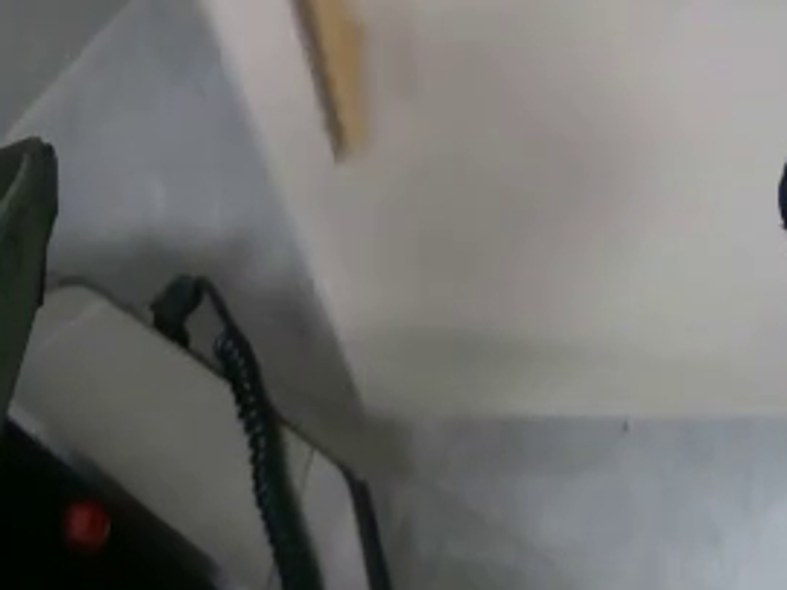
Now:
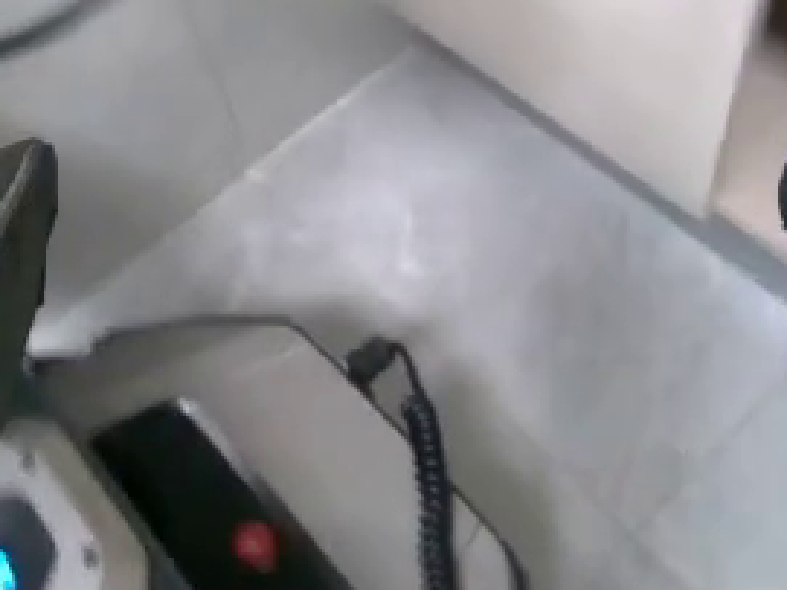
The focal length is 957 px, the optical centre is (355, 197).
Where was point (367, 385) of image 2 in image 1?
[179, 329]
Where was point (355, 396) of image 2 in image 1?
[166, 346]
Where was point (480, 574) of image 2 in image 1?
[321, 501]
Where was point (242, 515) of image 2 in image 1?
[65, 498]
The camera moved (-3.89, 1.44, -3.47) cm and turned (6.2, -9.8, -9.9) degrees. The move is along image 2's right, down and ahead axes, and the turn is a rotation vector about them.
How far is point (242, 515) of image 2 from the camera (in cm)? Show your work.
Same point in image 1: (65, 498)
Lens distortion: small
With the camera's turn undone = (65, 498) rotated by (-6.2, 9.8, 9.9) degrees = (173, 560)
Parallax in x = 173 - 242 = -69 px
Pixels from centre = 173 - 355 = -182 px
Depth = (focal length * move right - pixels from centre * move ahead) / parallax = (957 * (-3.89) - (-182) * (-3.47)) / (-69) = (-3722.73 - 631.54) / (-69) = -4354.27 / (-69) = 63.1 cm
